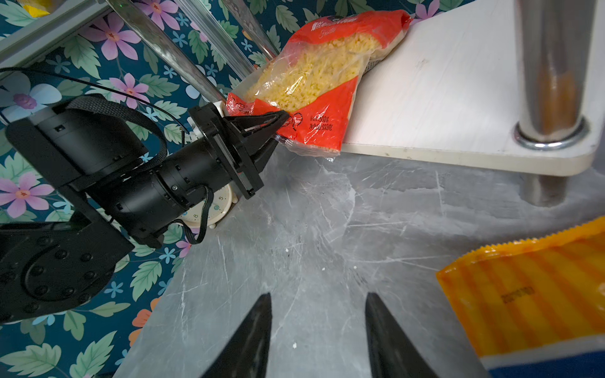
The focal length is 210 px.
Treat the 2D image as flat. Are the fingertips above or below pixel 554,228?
In the 2D image, the fingertips are below pixel 554,228.
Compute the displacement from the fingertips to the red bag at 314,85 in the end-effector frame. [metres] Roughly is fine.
0.00 metres right, 0.07 metres up and 0.23 metres forward from the fingertips.
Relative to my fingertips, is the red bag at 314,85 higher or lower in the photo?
The red bag at 314,85 is higher in the photo.
